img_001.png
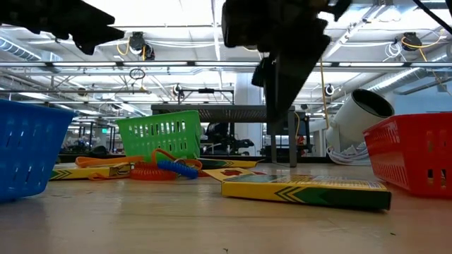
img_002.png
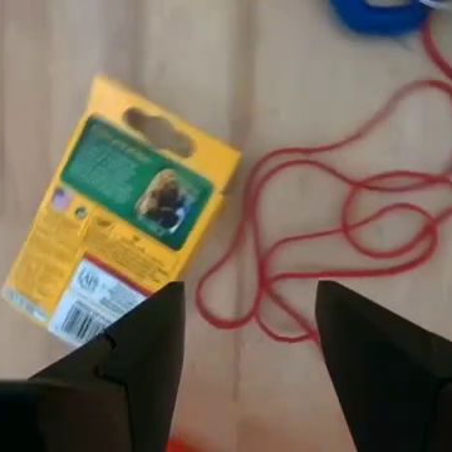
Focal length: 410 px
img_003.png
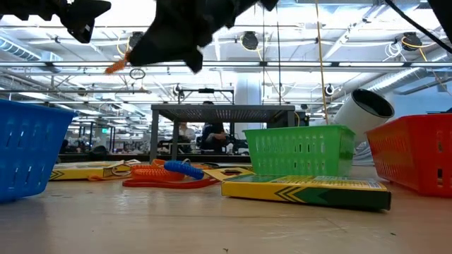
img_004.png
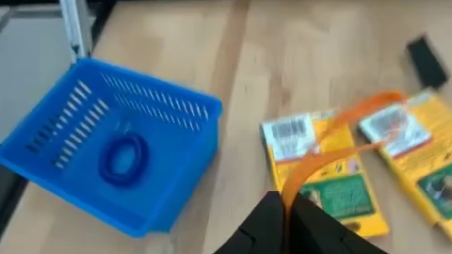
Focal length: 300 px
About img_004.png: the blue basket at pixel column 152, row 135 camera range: 28.7 centimetres
